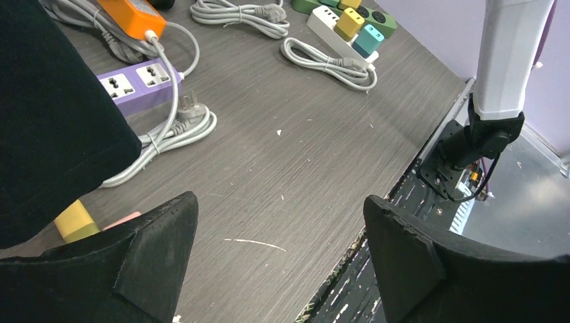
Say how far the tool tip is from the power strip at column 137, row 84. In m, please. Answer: 0.310
